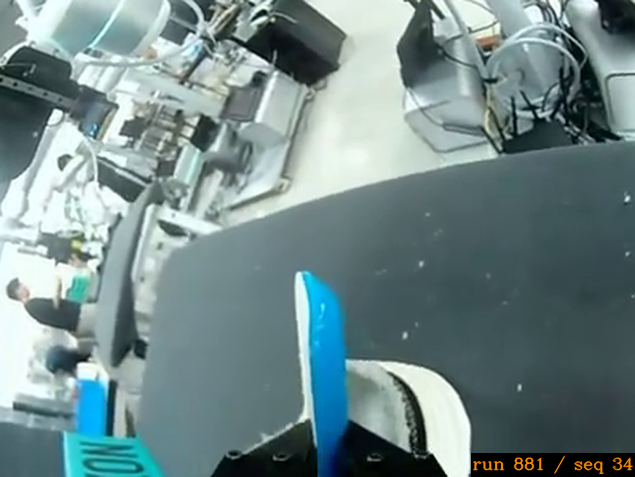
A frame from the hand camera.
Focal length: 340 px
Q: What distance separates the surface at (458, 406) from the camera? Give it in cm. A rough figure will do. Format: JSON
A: {"estimate_cm": 14}
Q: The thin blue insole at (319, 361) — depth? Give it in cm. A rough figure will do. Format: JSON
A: {"estimate_cm": 10}
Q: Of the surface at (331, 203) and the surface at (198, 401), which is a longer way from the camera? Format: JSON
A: {"estimate": "surface at (198, 401)"}
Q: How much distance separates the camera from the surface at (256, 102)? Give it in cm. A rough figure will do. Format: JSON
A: {"estimate_cm": 179}
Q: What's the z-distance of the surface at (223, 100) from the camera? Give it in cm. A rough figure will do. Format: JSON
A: {"estimate_cm": 187}
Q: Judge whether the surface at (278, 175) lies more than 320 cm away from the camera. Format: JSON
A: {"estimate": false}
